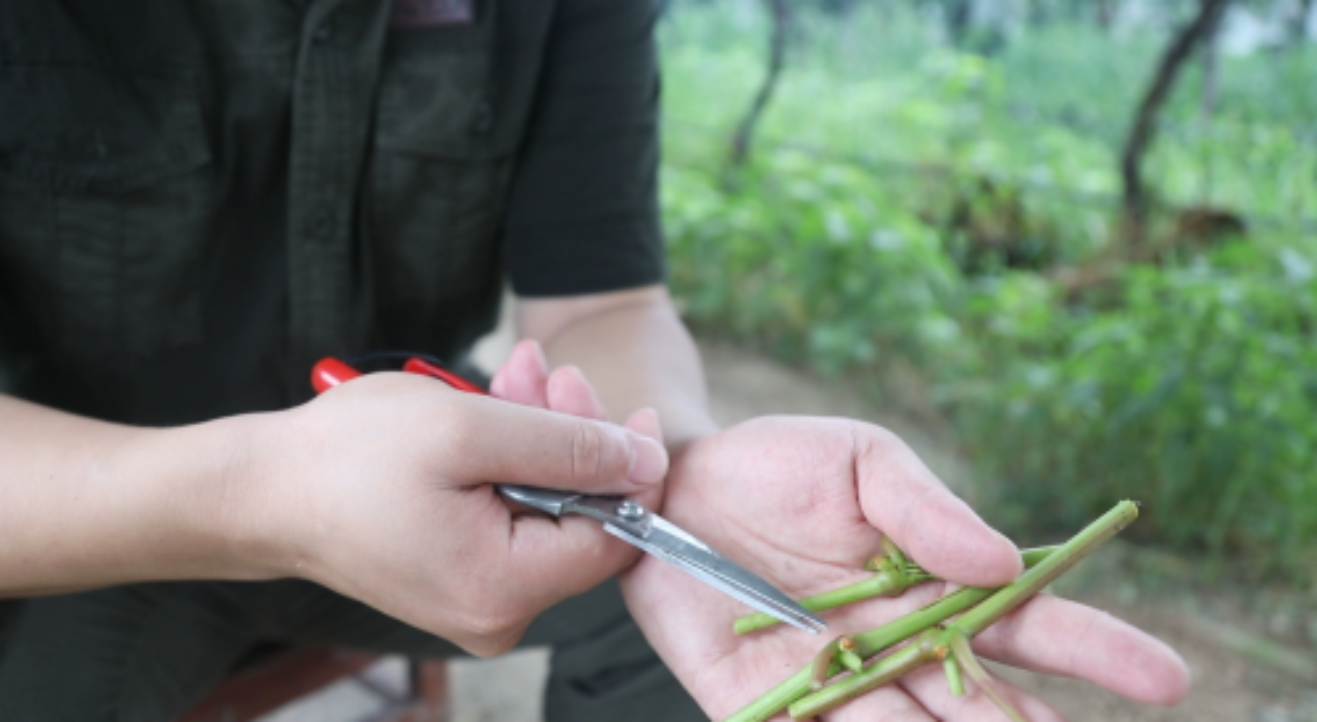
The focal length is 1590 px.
the metal blade near <717, 570> max extent (centimeters): 7.2
est. length of the pruning shears (centimeters): 17.2
width of the green stem near <867, 591> (centimeters): 0.5
the metal blade near <717, 570> est. width (centimeters): 0.9
object length the green stem near <867, 591> (centimeters): 10.1
the metal blade near <717, 570> depth estimate (centimeters): 47.6
